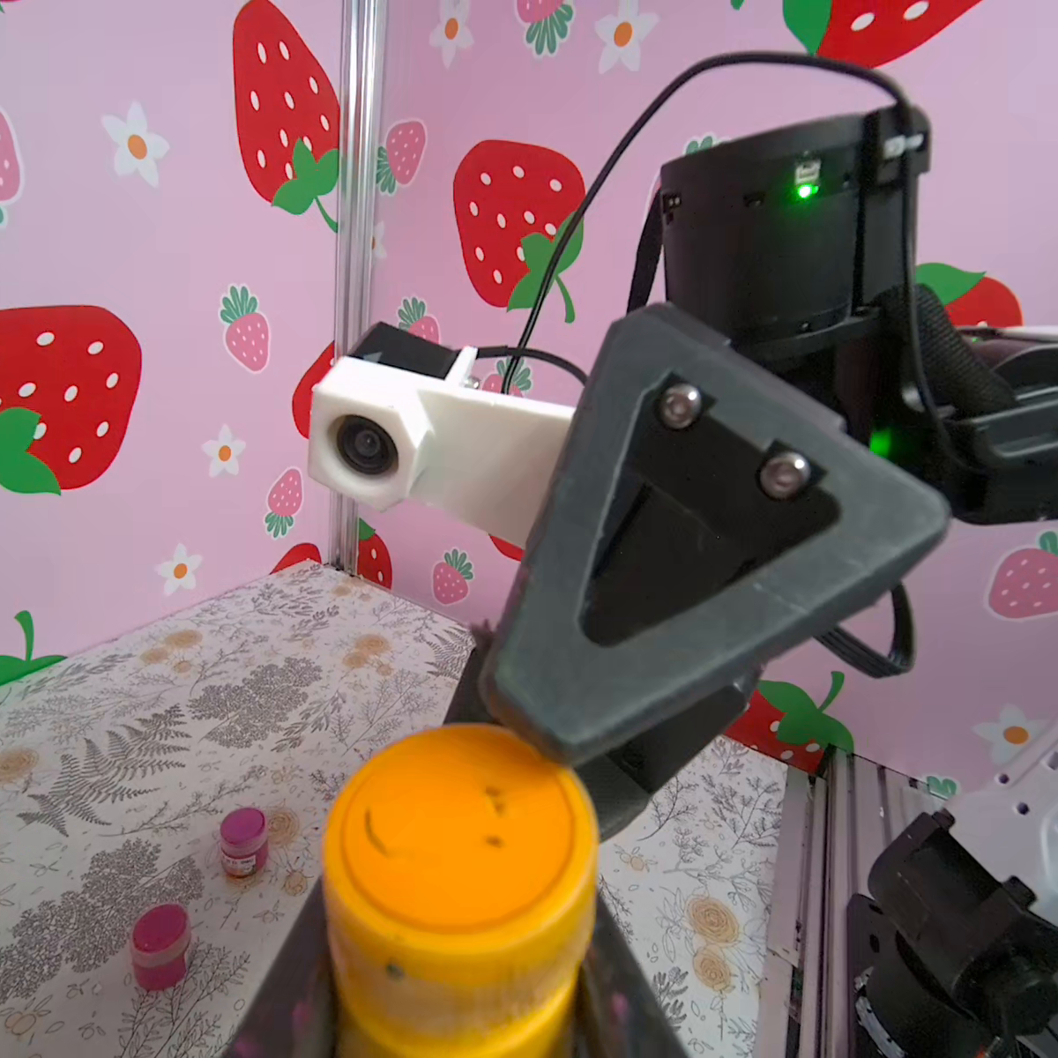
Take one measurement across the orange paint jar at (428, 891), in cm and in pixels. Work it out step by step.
Actual size ≈ 2.9 cm
Edges: (325, 891), (595, 891)
Apparent size = 595 − 325 = 270 px
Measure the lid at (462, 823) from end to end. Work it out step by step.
Actual size ≈ 2.6 cm
Edges: (377, 909), (536, 751)
Apparent size = √((536 − 377)² + (909 − 751)²) = 224 px
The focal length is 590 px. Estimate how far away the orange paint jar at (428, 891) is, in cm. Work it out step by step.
Distance = focal length × actual size / apparent size = 590 × 2.9 / 270 = 6.3 cm
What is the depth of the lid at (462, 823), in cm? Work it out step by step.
Distance = focal length × actual size / apparent size = 590 × 2.6 / 224 = 6.8 cm
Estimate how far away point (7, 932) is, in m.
0.384
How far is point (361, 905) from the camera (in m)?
0.063
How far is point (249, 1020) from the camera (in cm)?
6.2
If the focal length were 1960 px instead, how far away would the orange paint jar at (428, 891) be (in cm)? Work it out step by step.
Distance = focal length × actual size / apparent size = 1960 × 2.9 / 270 = 21.1 cm
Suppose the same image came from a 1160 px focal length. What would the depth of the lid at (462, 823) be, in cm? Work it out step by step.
Distance = focal length × actual size / apparent size = 1160 × 2.6 / 224 = 13.5 cm
